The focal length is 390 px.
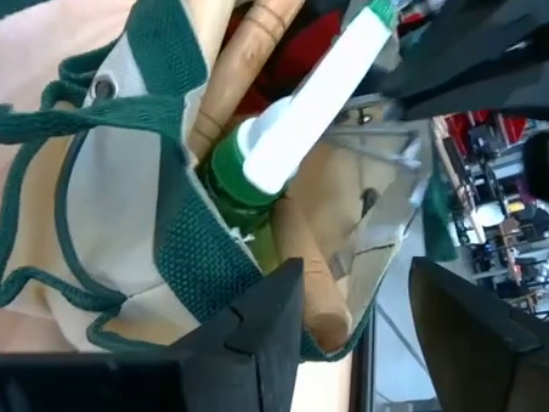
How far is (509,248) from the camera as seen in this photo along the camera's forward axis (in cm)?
436.3

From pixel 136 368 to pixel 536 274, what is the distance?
517.1 cm

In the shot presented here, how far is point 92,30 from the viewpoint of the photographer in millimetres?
256

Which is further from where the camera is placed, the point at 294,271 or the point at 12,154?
the point at 12,154

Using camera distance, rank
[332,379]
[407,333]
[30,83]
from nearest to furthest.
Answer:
[30,83]
[332,379]
[407,333]

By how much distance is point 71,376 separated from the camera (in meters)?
0.038

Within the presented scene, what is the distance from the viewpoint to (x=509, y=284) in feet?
14.279

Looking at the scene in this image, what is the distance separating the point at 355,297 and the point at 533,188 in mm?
122

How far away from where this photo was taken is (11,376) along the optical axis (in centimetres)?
3.8

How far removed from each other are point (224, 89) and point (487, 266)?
16.876 ft

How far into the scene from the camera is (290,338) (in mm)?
83

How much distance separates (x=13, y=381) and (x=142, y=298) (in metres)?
0.089

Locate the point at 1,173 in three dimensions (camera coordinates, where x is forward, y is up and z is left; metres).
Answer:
(0.191, 0.015, 0.122)

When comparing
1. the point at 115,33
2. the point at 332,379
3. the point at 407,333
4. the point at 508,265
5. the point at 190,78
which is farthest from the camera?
the point at 508,265

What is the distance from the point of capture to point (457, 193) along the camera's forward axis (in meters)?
2.446

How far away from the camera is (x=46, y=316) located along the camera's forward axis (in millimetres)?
188

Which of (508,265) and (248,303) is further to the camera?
(508,265)

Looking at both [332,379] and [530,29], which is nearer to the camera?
[530,29]

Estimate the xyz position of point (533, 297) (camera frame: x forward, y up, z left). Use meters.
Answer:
(4.191, -1.046, -2.967)

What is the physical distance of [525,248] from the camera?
13.981 ft

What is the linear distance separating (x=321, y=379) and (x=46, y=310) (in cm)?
25.3

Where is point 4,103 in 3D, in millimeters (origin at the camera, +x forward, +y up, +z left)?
(201, 49, 128)

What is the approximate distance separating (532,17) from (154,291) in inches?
5.68
